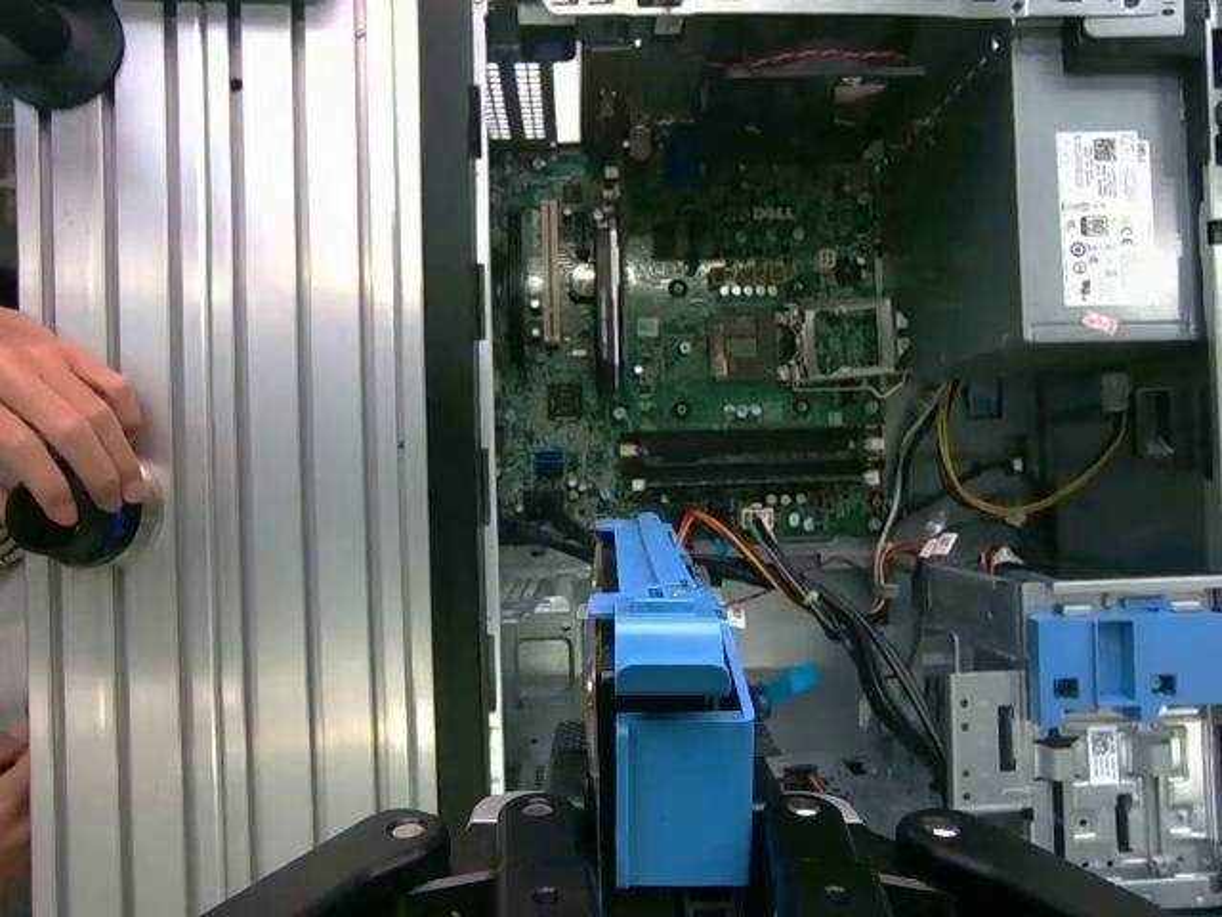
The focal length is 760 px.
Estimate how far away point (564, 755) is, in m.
0.142
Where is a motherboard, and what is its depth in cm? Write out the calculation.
Location: (697, 329)
Edges: (696, 174), (696, 507)
Apparent size = 507 - 174 = 333 px
Actual size ≈ 20.6 cm
Distance = focal length · actual size / apparent size = 760 · 20.6 / 333 = 47.0 cm
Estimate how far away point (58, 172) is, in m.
0.476
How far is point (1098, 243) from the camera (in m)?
0.332
